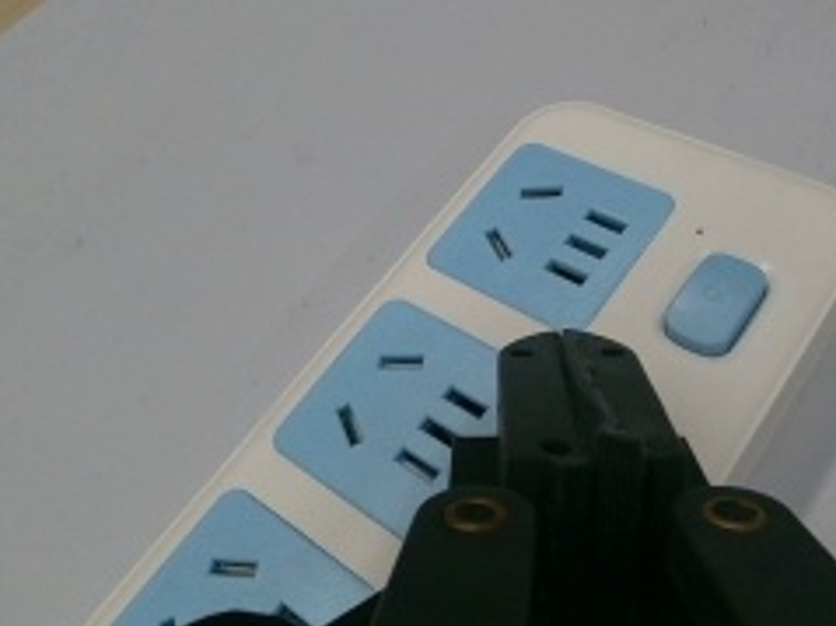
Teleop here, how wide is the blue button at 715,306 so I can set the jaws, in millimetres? approx. 12 mm
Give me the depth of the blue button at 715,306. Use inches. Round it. approx. 5 in
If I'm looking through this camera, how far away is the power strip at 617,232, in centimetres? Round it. approx. 14 cm
